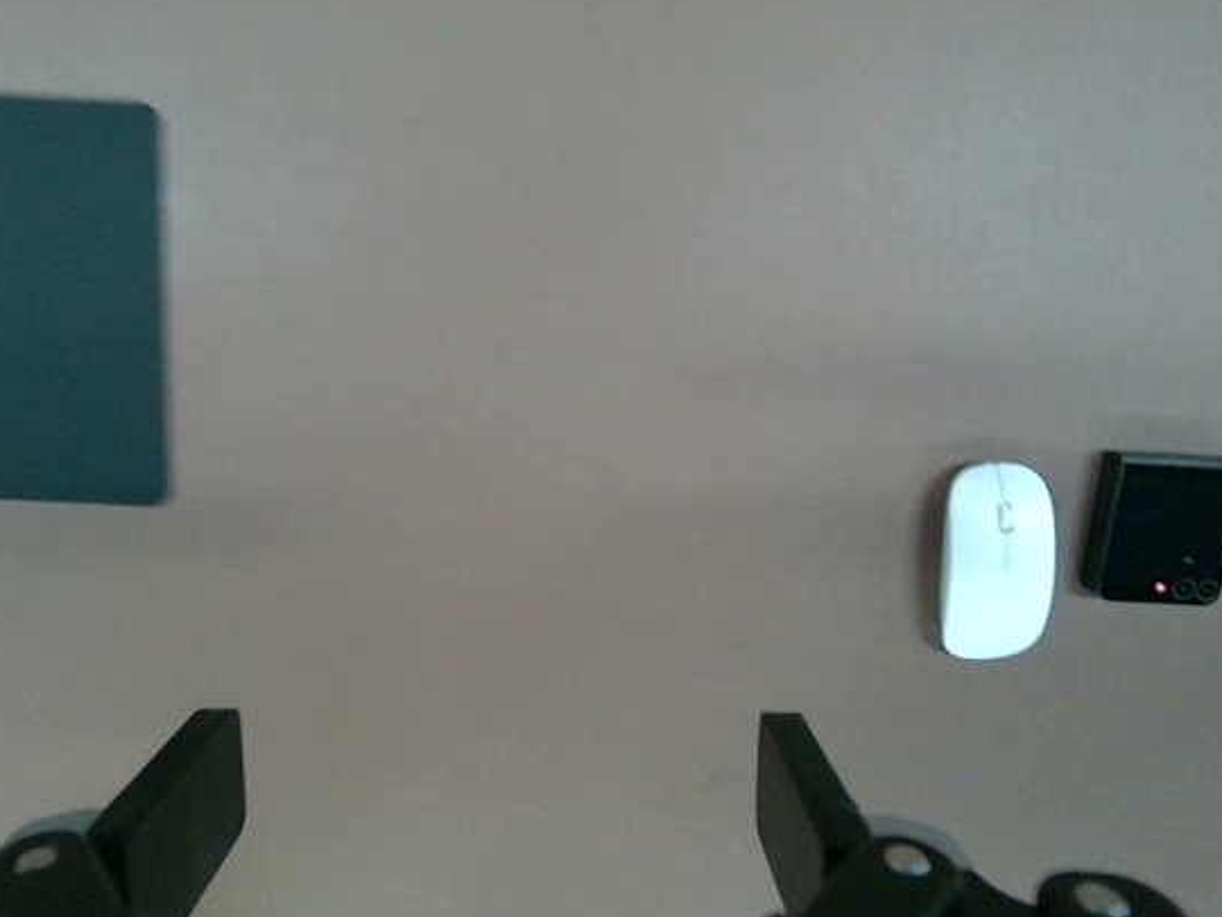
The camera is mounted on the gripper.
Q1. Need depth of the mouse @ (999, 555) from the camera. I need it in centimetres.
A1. 46.6cm

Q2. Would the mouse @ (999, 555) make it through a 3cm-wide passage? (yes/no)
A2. no

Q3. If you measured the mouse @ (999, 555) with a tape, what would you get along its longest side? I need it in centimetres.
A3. 11.1cm

